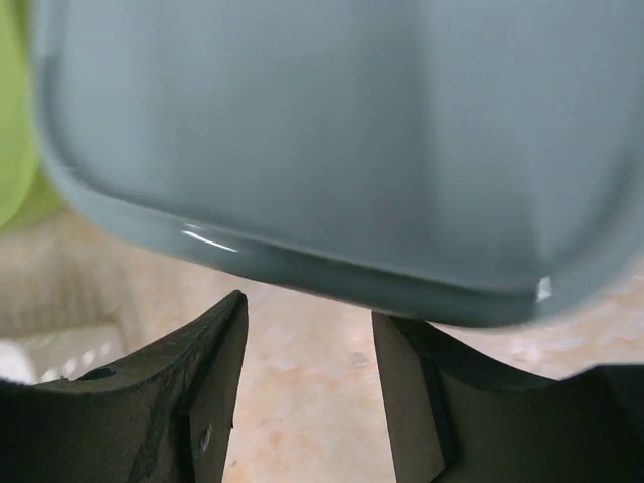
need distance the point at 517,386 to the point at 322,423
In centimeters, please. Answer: 23.9 cm
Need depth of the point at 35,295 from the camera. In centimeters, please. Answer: I'd estimate 31.7 cm.
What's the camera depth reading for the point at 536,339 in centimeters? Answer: About 24.1 cm.
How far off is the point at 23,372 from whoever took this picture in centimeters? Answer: The camera is 21.9 cm from the point at 23,372.
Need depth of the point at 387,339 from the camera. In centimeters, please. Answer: It's 12.1 cm away.
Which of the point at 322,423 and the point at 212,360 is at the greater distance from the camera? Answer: The farther one is the point at 322,423.
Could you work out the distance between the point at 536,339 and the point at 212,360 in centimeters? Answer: It comes to 21.7 cm.
